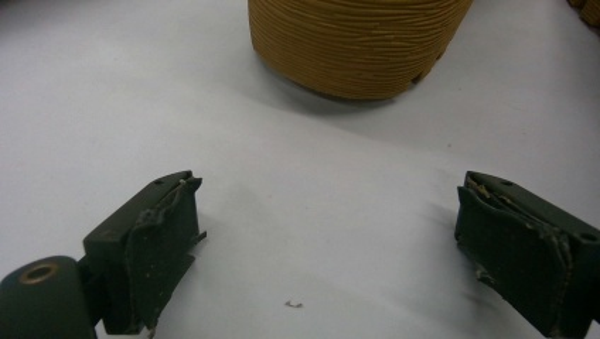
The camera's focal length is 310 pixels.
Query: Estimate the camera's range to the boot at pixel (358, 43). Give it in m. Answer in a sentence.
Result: The distance from the camera to the boot at pixel (358, 43) is 0.104 meters.
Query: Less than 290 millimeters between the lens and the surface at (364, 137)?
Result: yes
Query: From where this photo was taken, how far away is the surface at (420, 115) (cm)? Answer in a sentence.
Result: Along the camera's viewing axis, the surface at (420, 115) is 12.8 centimeters out.
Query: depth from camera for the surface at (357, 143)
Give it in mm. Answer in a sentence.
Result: The surface at (357, 143) appears at a camera distance of 121 millimeters.
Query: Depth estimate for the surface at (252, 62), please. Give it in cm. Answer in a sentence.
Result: The surface at (252, 62) lies at roughly 14.5 centimeters from the camera.
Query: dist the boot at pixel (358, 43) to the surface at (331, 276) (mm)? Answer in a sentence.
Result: The 3D distance between the boot at pixel (358, 43) and the surface at (331, 276) comes to 77 millimeters.
